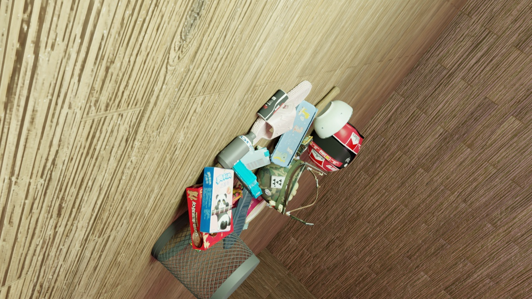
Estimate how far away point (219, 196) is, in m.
0.906
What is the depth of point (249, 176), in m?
1.026
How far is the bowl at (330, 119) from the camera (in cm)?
135.3
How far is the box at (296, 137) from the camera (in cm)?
116.2
